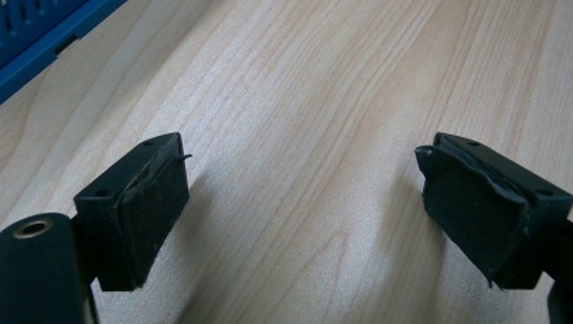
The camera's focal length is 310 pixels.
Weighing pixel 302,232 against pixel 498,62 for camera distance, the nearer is pixel 302,232.
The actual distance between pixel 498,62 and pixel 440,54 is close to 2.4 centimetres.
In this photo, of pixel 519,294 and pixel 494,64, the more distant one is pixel 494,64.
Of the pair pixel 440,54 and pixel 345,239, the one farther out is pixel 440,54.
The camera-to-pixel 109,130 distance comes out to 11.1 centimetres.
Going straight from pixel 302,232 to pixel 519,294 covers 6.5 centimetres.
